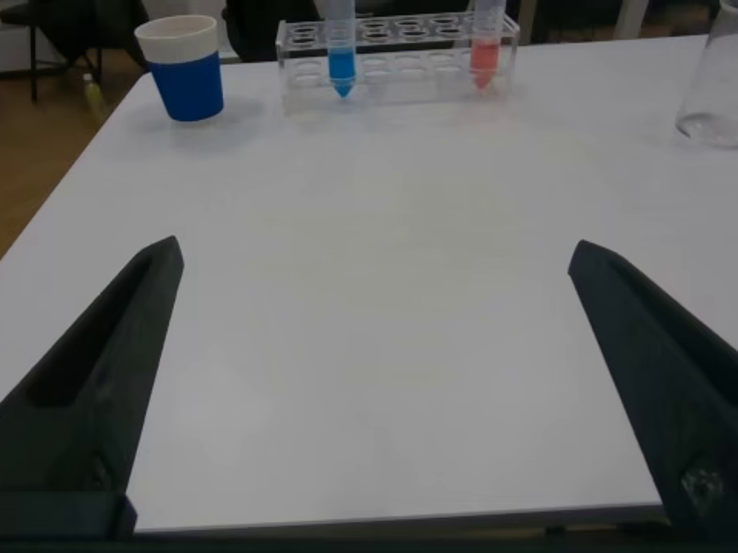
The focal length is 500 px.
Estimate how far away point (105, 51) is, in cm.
304.5
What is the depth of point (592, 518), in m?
0.21
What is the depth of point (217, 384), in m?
0.27
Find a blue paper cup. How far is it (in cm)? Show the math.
Pixel: (177, 39)
Opposite edges: (151, 71), (218, 65)
Apparent size = sqrt((218 - 151)^2 + (71 - 65)^2) = 67 px
True size ≈ 6.3 cm
Distance = focal length * true size / apparent size = 500 * 6.3 / 67 = 47.0 cm
